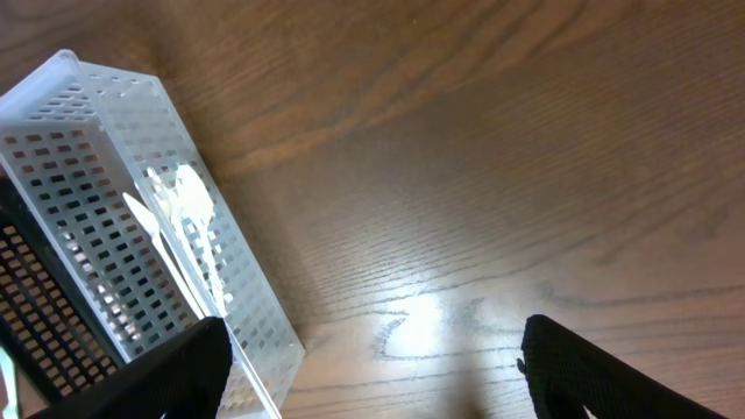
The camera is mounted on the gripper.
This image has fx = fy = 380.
<question>Whether the white basket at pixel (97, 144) is to the gripper's right.</question>
<answer>nope</answer>
<question>Moving forward 0.5 m along where it's aimed, does the hand stay short of the white basket?</question>
<answer>nope</answer>
